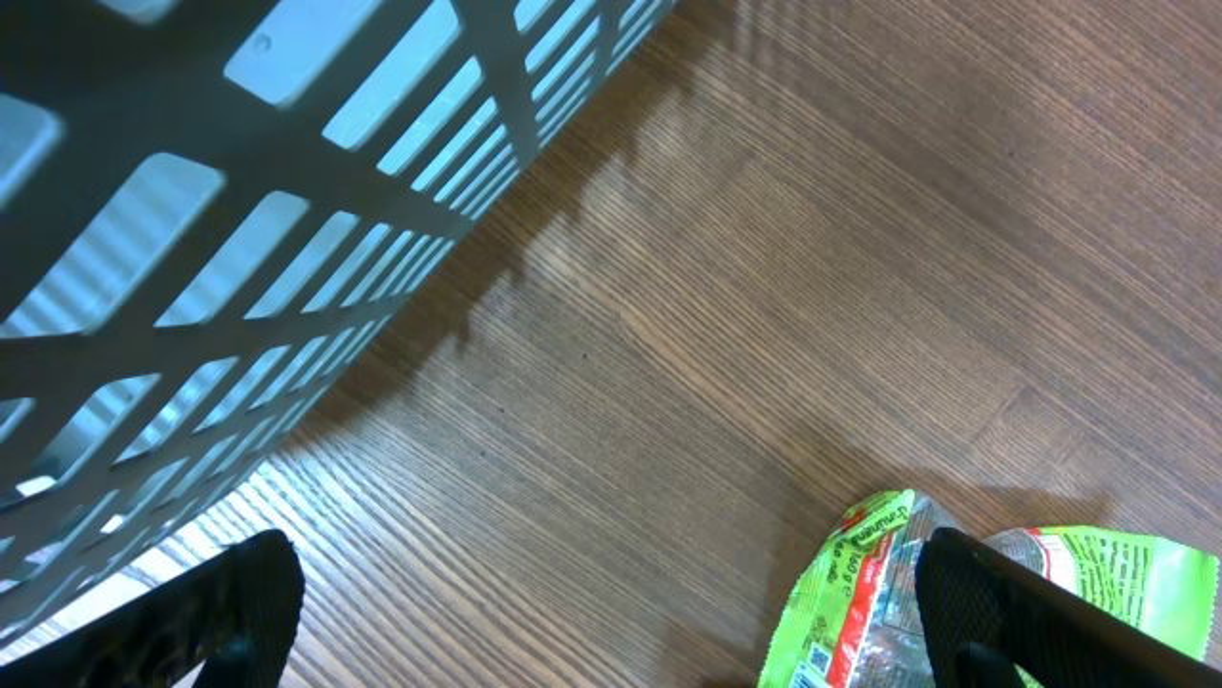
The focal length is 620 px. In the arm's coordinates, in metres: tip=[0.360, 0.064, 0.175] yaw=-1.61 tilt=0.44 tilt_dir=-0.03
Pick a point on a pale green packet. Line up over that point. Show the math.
Pale green packet: at (846, 639)
Spot straight below the gripper: (612, 411)
Offset right in the image: about 0.099 m
Offset up in the image: about -0.090 m
Image right, in the arm's axes = (cos(yaw), sin(yaw)) = (cos(-1.61), sin(-1.61)) = (-0.039, -0.999)
Image up, in the arm's axes = (-sin(yaw), cos(yaw)) = (0.999, -0.039)
Move = offset right * image right + offset up * image up = 0.099 * (-0.039, -0.999) + (-0.090) * (0.999, -0.039) = (-0.094, -0.095) m
Goal = tip + move = (0.360, 0.064) + (-0.094, -0.095) = (0.266, -0.031) m
Distance to move = sqrt((-0.094)^2 + (-0.095)^2) = 0.134 m
Lined up to begin with (within 0.02 m)? 0.134 >= 0.02, so no
